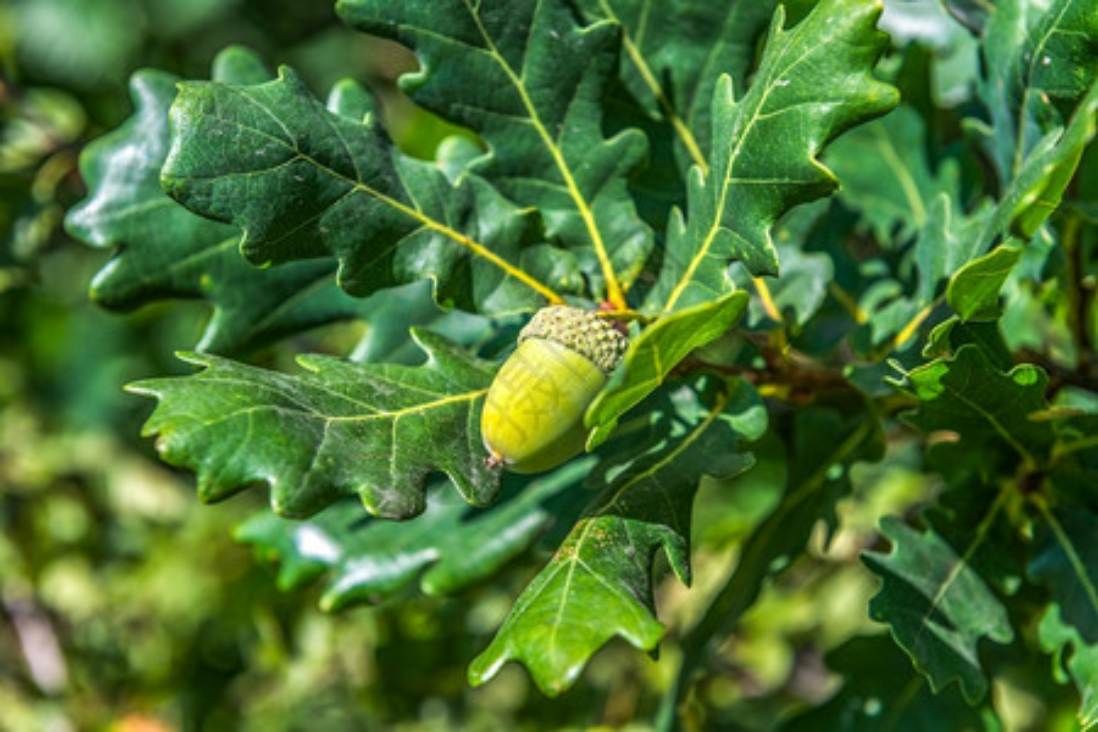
- What's the camera's distance to the acorn cap located at (579, 335)? Round it. Tell me briefly.
- That's 0.32m.
- The yellow-green acorn located at (550, 389) length? Round it. Tell me briefly.
- I'd say 0.03m.
- How far into the scene is the green oak leaf located at (347, 196), counting from the camera? Round it. Tell me briefly.
- That's 0.33m.
